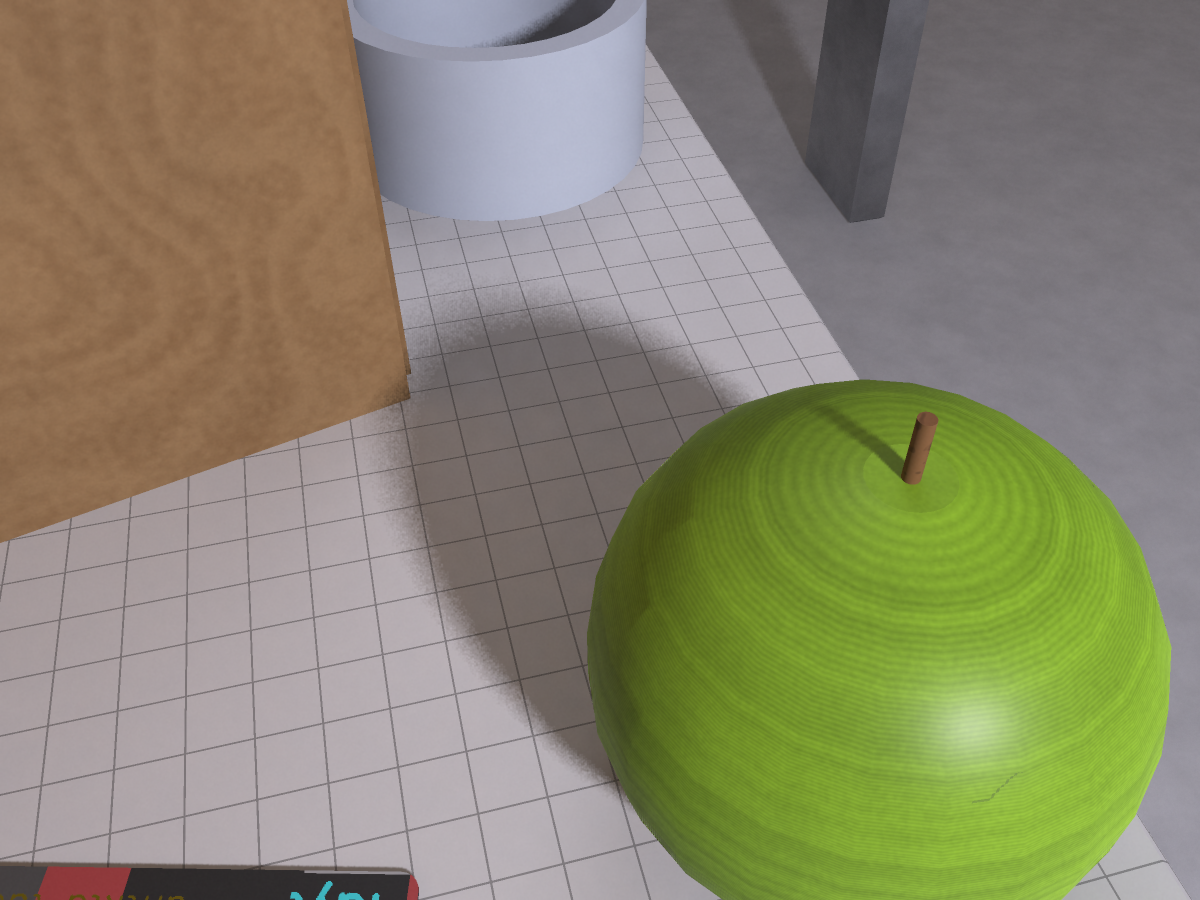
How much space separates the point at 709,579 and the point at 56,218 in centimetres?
13.6

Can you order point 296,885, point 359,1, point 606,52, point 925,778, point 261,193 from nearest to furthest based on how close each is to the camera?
point 925,778, point 296,885, point 261,193, point 606,52, point 359,1

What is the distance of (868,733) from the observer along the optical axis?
0.410ft

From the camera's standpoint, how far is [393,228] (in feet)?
1.02

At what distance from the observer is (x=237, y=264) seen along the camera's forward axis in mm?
216

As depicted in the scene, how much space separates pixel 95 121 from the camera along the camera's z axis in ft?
0.61

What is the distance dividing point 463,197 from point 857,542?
20.7 centimetres

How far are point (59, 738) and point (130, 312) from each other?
8.0cm

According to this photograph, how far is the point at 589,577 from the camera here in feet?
0.73

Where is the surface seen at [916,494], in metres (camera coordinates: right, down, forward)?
(0.039, 0.006, 0.135)

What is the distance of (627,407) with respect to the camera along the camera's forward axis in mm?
258

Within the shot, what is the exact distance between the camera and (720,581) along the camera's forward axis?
0.444 ft

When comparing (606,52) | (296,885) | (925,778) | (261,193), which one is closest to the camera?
(925,778)

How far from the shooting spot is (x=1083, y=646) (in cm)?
12.9

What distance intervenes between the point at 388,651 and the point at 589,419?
7.5 cm

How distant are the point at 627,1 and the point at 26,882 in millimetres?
254

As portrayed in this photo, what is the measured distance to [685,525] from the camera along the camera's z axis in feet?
0.47

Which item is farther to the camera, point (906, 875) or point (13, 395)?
point (13, 395)

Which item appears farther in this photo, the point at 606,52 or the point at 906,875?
the point at 606,52

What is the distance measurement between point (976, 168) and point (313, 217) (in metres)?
1.61

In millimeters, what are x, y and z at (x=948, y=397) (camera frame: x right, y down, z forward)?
(50, -7, 156)

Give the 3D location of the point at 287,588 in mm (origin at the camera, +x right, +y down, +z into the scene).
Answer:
(-63, 28, 221)
